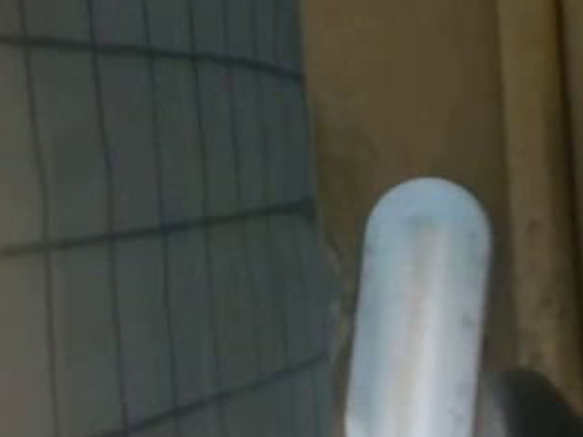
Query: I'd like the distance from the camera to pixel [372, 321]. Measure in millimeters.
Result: ~150 millimetres
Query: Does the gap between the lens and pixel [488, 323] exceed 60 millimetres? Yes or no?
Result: yes
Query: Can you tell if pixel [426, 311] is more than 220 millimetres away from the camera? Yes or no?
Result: no
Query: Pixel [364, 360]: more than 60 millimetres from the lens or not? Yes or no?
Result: yes
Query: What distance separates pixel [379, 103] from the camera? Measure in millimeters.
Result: ~152 millimetres
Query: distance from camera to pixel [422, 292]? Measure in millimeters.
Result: ~146 millimetres
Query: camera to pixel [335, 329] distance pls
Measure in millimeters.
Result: ~155 millimetres
